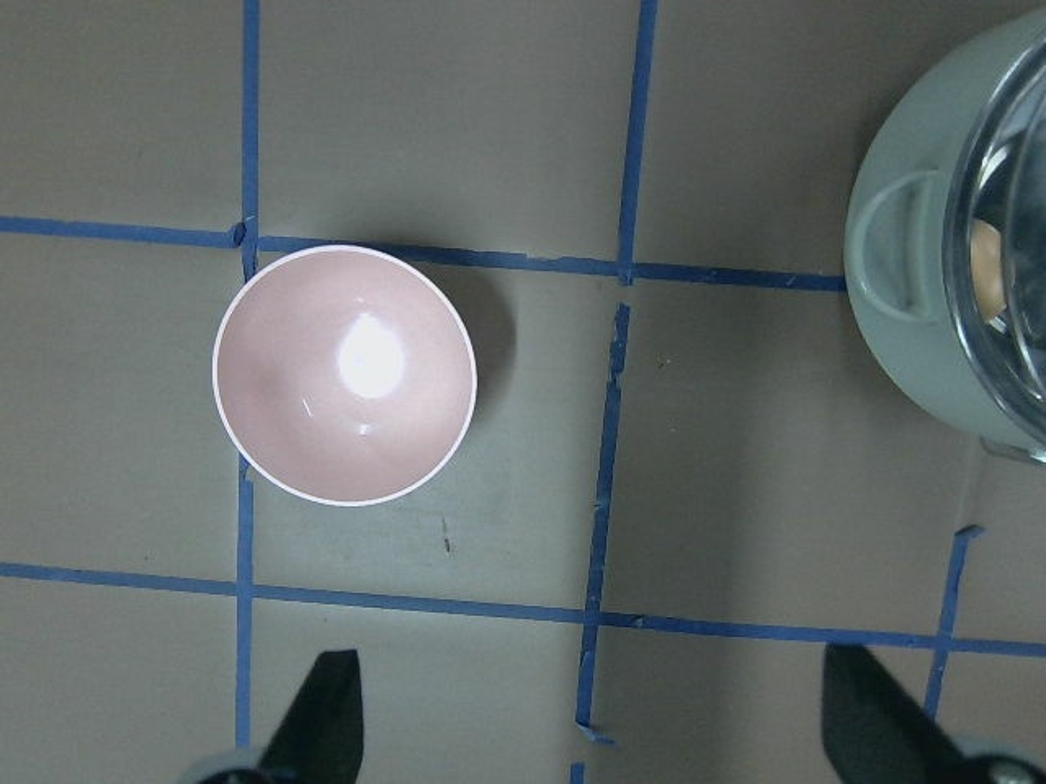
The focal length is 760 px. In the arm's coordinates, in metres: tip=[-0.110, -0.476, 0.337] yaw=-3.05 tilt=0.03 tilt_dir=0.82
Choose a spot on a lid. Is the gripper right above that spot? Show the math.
Lid: pixel (997, 237)
Spot straight below the gripper: (562, 412)
Error right in the image ≈ 0.231 m
Error up in the image ≈ 0.102 m
Image right, in the arm's axes = (cos(yaw), sin(yaw)) = (cos(-3.05), sin(-3.05)) = (-0.996, -0.091)
Image up, in the arm's axes = (-sin(yaw), cos(yaw)) = (0.091, -0.996)
Move = error right · image right + error up · image up = 0.231 · (-0.996, -0.091) + 0.102 · (0.091, -0.996) = (-0.221, -0.123) m
Target = tip + move = (-0.110, -0.476) + (-0.221, -0.123) = (-0.331, -0.599) m
Length of the move = √((-0.221)² + (-0.123)²) = 0.253 m
Lined up (within 0.02 m)? 0.253 ≥ 0.02, so no
